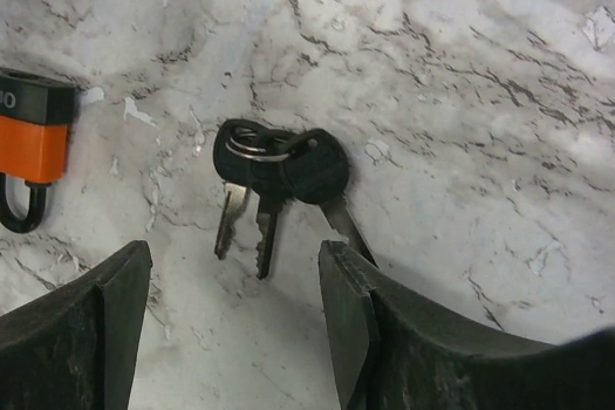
The orange padlock lands on which side, left or right, if the image is flipped side-to-side? -> right
If the image were spun a whole turn in its own plane, would the orange padlock lie to the right or left of the key at x=314, y=172? -> left
